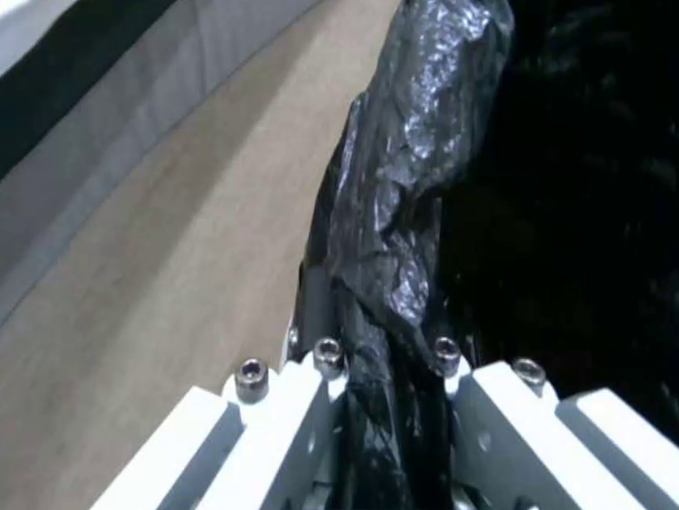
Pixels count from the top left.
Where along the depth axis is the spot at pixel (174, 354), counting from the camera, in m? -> Maybe 0.439 metres.
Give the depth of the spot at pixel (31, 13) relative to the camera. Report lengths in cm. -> Close to 27.1 centimetres.
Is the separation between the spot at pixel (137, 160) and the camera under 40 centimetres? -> no
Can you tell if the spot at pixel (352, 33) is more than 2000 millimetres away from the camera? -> no
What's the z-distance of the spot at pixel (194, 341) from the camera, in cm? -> The camera is 45.0 centimetres from the spot at pixel (194, 341).
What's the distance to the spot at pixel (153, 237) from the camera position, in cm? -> The depth is 50.0 centimetres.
